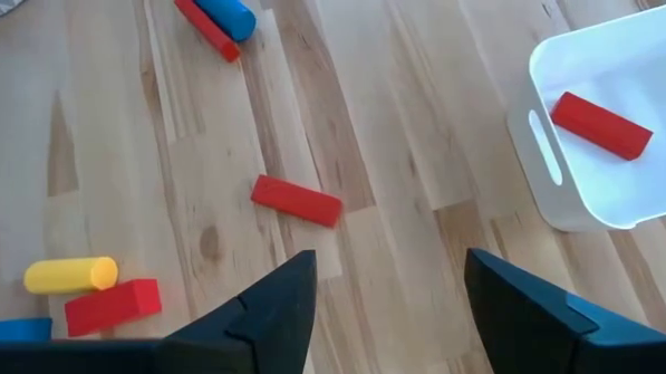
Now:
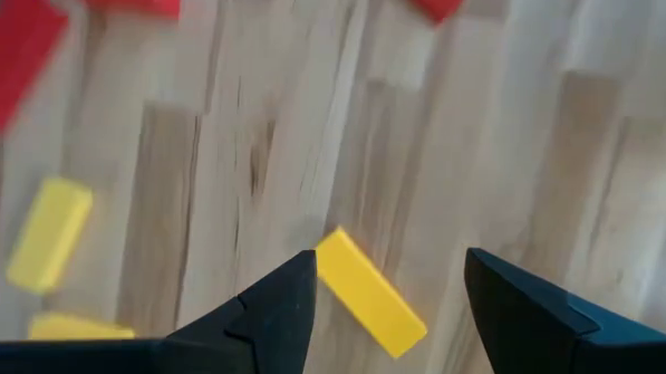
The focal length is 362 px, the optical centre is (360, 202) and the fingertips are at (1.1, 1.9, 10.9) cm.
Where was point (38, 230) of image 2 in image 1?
out of view
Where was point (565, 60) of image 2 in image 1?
[429, 206]
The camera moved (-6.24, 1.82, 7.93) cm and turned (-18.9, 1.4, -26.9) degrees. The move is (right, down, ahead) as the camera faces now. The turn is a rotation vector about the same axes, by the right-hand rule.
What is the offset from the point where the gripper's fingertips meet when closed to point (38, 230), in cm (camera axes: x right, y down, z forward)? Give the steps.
In image 1: out of view, so can't triangulate
Depth by eye ≈ 23.4 cm
Right of the camera ≈ -21.1 cm
Down from the camera ≈ 1.8 cm
Offset = (right, down, depth) - fingertips = (-21.1, 1.8, 23.4) - (1.1, 1.9, 10.9) = (-22.2, -0.1, 12.5) cm
Is that point where the fingertips would close? no
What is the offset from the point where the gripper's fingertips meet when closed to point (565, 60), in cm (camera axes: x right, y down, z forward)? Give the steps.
In image 1: (429, 206)
Lens distortion: small
Corrected for the turn = (429, 206) rotated by (18.9, -1.4, 26.9) degrees = (441, 118)
Shift in x = 441 - 565 = -124 px
Pixels from centre = 441 - 360 = 81 px
Depth = (focal length * move right - pixels from centre * move ahead) / shift = (362 * (-6.24) - 81 * 7.93) / (-124) = (-2258.88 - 642.33) / (-124) = -2901.21 / (-124) = 23.4 cm
Right of the camera ≈ 13.4 cm
Down from the camera ≈ -9.3 cm
Offset = (right, down, depth) - fingertips = (13.4, -9.3, 23.4) - (1.1, 1.9, 10.9) = (12.3, -11.2, 12.5) cm
Is that point where the fingertips would close? no
